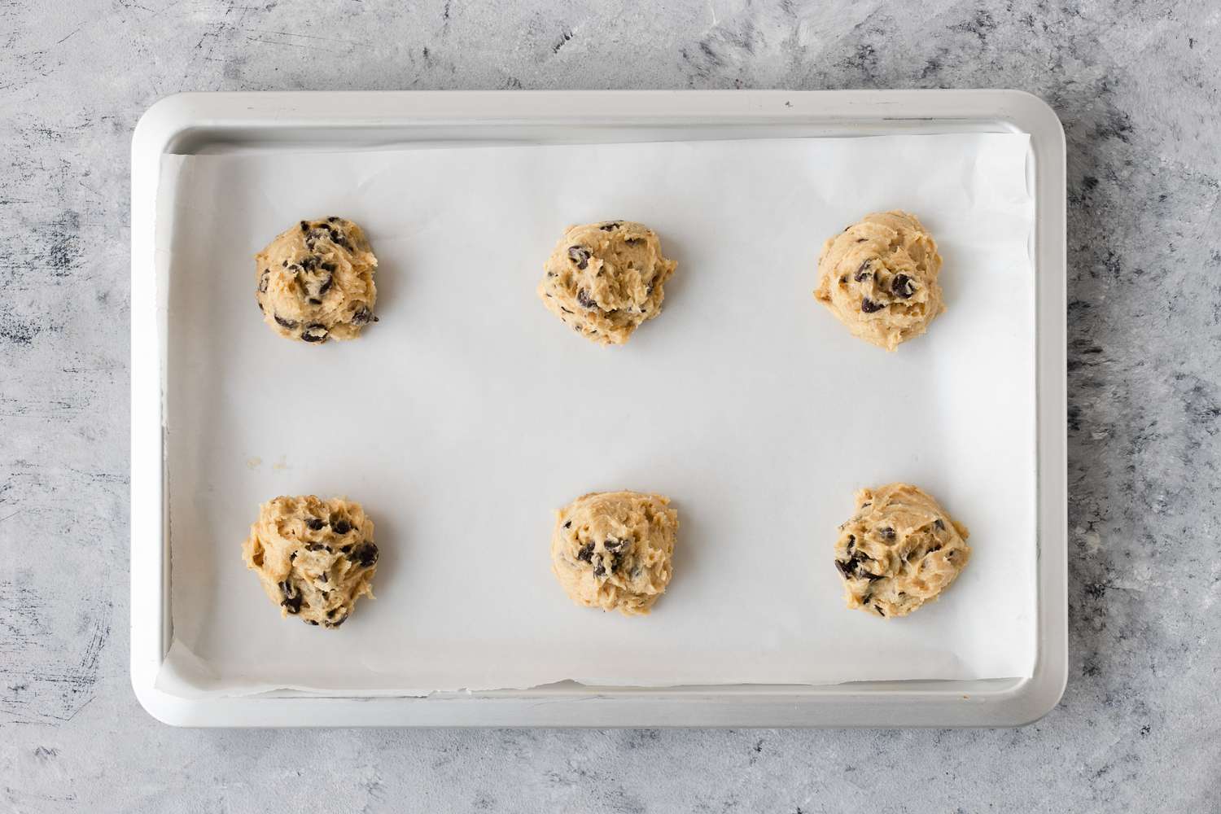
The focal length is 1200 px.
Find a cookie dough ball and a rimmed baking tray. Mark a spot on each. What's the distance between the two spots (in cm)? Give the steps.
Cookie dough ball: at (881, 278), depth ~ 49.5 cm
Rimmed baking tray: at (586, 127), depth ~ 51.0 cm
Gap in the image plane ~ 13.8 cm
Depth gap = 51.0 - 49.5 = 1.5 cm
Distance = sqrt(gap in the image plane**2 + depth gap**2) = sqrt(13.8**2 + 1.5**2) = 13.9 cm
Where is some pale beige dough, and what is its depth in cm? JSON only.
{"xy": [606, 280], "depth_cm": 50.0}
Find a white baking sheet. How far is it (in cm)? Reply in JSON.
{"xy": [597, 415], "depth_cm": 52.2}
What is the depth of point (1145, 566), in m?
0.53
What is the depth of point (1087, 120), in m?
0.53
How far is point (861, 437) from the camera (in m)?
0.52
